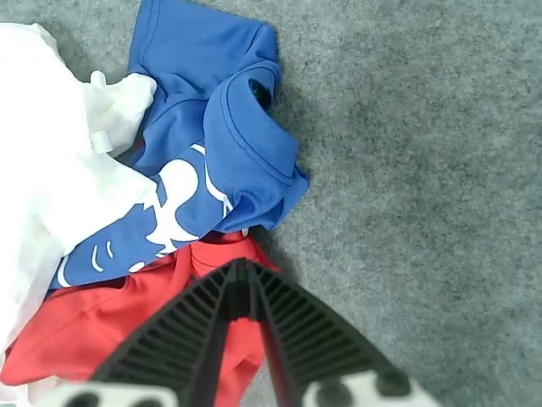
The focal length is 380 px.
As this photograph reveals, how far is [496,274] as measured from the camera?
0.862 ft

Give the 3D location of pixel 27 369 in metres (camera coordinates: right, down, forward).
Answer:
(-0.144, 0.098, 0.227)

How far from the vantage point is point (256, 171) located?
0.224m

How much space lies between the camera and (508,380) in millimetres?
259

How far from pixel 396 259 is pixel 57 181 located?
0.760 feet

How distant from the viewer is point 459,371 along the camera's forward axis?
0.263m

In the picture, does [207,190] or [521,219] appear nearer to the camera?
[207,190]

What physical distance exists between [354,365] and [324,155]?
0.211 meters

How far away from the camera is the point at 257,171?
8.80 inches

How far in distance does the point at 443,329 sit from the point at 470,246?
0.198 feet

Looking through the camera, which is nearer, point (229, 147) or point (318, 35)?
point (229, 147)

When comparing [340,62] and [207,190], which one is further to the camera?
[340,62]

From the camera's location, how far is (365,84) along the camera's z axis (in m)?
0.279

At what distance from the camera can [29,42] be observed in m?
0.278

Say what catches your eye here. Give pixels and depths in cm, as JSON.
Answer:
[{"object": "blue shirt", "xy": [220, 144], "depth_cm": 22.7}, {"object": "red shirt", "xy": [85, 322], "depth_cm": 24.1}, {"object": "white shirt", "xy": [42, 170], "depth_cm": 24.4}]

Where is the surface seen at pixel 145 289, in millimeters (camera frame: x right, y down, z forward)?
(-83, 57, 256)

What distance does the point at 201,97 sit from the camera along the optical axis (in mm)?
277

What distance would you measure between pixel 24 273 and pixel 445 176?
279 millimetres
